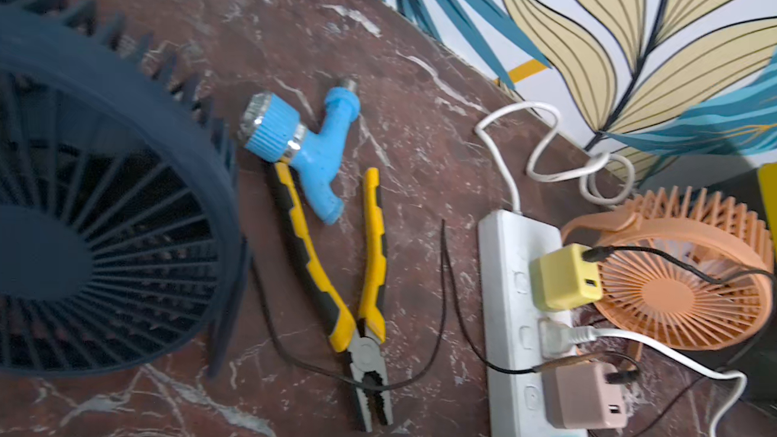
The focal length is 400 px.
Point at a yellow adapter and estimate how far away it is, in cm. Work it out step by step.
Location: (564, 278)
Edge pixels: (560, 249), (570, 308)
Size in pixels = sqrt((570 - 560)^2 + (308 - 249)^2) = 60 px
True size ≈ 4.4 cm
Depth = focal length * true size / size in pixels = 400 * 4.4 / 60 = 29.3 cm
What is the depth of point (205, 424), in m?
0.219
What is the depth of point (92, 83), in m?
0.105
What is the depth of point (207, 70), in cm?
27.7
